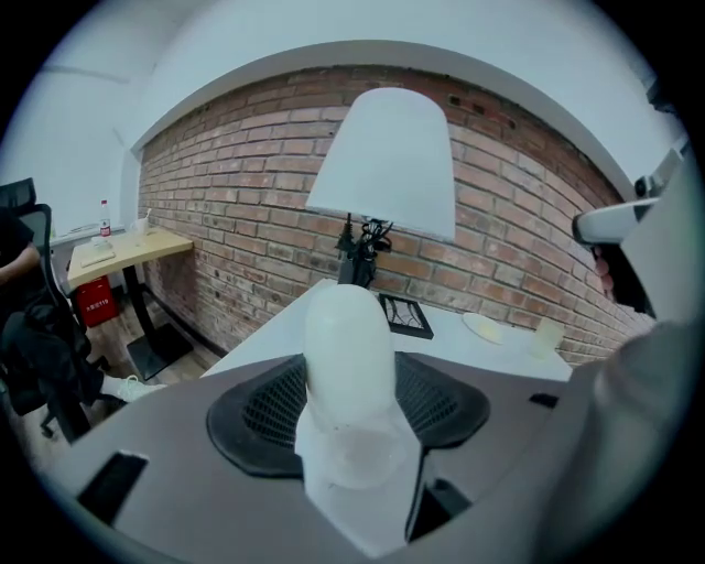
> Work out how far the surface at column 425, row 179 is from the camera's viewpoint. (in cm) Number only.
15.2
> Estimate depth: the surface at column 255, row 337. (in cm) Number only.
21.6
> What's the camera's distance to the surface at column 300, row 379 (cm)? Number only.
8.6
